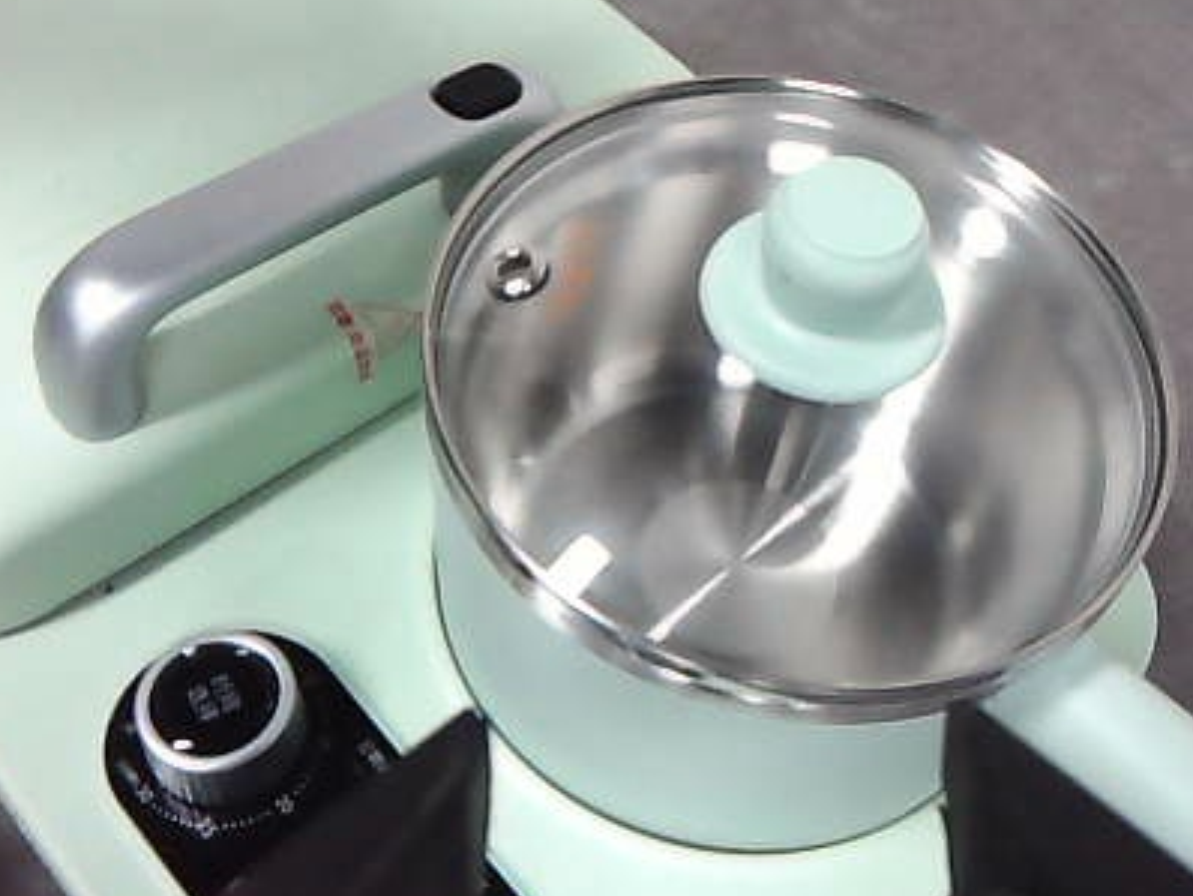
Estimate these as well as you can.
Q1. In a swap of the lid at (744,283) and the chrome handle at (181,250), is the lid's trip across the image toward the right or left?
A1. left

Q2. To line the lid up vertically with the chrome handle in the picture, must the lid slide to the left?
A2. yes

